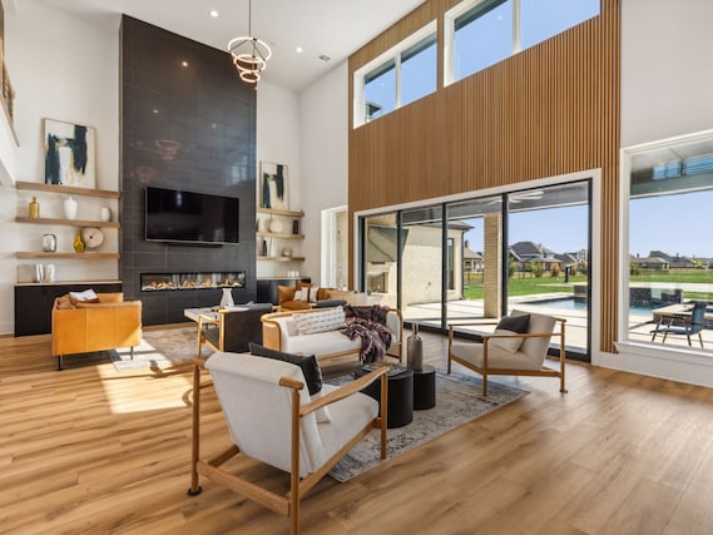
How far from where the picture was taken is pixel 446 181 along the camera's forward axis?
6.73m

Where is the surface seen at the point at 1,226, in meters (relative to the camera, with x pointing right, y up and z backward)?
(-6.20, 0.72, -6.63)

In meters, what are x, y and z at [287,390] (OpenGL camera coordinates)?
(-0.31, -0.55, -1.71)

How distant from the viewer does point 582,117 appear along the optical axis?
5068mm

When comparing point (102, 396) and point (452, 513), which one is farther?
point (102, 396)

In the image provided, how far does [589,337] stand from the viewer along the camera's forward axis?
5.05 metres

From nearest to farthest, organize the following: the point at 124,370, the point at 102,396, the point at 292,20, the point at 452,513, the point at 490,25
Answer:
the point at 452,513
the point at 102,396
the point at 124,370
the point at 490,25
the point at 292,20

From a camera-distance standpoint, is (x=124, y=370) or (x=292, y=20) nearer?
(x=124, y=370)

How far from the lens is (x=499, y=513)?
2018mm

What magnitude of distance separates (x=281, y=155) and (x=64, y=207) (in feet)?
16.2

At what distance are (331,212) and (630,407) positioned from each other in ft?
24.4

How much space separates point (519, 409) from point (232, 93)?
864 cm

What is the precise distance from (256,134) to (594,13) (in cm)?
708

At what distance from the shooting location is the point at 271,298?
9353 mm

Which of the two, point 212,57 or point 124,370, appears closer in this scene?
point 124,370

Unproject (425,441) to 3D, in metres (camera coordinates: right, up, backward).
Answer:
(0.49, -1.25, -2.77)

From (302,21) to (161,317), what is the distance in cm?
651

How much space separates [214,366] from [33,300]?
670 cm

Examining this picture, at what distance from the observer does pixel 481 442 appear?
9.14 feet

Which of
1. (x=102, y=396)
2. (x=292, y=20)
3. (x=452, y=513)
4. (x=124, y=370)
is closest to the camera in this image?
(x=452, y=513)

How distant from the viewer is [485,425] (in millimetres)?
3079

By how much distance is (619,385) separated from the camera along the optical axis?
13.6 feet

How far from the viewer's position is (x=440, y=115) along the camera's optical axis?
686 cm
